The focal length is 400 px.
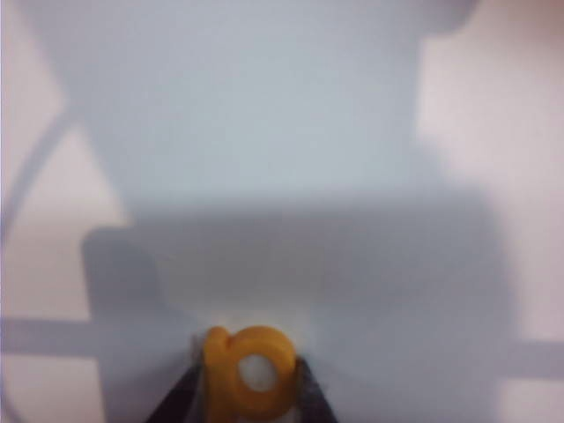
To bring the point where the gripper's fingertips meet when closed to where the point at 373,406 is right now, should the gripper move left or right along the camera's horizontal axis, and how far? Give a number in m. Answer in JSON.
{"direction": "right", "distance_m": 0.032}

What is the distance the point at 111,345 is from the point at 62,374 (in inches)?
0.69

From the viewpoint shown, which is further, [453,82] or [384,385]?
[384,385]

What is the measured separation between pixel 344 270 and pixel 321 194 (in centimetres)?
2.0

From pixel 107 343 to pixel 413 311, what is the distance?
79 mm

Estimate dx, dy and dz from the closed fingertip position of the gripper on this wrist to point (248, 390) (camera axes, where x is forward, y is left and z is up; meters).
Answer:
(0.006, 0.001, -0.009)

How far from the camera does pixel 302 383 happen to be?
0.281 ft

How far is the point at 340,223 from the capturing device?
0.306 ft

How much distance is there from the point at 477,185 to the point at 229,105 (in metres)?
0.06

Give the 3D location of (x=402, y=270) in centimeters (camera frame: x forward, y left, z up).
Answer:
(9.6, -2.8, -1.4)

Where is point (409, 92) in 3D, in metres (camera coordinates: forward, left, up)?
(0.085, -0.026, 0.025)

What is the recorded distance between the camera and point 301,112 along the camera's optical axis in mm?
87

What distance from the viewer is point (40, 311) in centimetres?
10.4

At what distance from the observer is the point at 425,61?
3.25 inches

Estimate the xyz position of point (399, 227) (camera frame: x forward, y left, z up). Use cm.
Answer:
(9.3, -2.6, -0.4)

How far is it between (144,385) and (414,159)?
91 millimetres

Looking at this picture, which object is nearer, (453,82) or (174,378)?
(453,82)

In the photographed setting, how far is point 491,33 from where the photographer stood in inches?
3.18

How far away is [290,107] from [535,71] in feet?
0.17

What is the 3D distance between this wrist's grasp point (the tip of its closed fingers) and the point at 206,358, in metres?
0.01

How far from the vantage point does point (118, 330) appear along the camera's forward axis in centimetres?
10.4

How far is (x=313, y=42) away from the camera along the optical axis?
0.08 metres

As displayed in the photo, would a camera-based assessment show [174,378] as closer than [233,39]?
No

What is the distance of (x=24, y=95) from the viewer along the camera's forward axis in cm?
8.8
